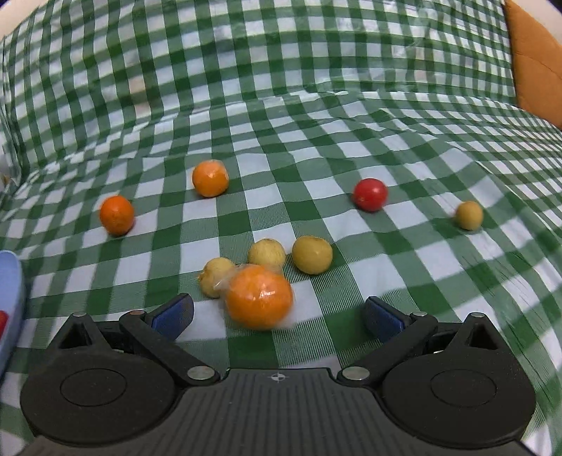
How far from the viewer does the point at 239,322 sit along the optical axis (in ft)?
0.45

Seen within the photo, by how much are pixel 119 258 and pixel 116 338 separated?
5.77 inches

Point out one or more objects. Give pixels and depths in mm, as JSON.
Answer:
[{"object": "wrapped orange", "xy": [259, 302], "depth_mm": 132}, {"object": "lone small fruit", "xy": [468, 215], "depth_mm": 187}]

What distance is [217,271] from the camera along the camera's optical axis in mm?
160

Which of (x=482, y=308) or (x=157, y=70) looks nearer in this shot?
(x=482, y=308)

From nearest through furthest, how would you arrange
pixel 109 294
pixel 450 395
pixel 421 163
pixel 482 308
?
pixel 450 395, pixel 482 308, pixel 109 294, pixel 421 163

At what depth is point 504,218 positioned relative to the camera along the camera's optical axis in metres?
0.19

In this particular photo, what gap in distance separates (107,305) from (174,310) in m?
0.10

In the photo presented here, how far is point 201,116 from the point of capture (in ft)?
1.25

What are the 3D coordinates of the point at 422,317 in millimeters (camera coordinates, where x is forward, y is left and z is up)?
(83, -52, -33)

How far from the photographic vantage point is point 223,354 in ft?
0.45

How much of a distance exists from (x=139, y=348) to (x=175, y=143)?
0.34 meters

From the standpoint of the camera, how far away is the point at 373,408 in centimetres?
4.3

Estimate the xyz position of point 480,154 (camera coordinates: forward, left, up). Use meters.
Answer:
(0.297, -0.296, 0.112)

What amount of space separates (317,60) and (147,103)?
0.34 meters

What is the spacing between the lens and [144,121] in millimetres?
421

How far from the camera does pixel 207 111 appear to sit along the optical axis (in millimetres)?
388

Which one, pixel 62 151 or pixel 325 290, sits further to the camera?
pixel 62 151
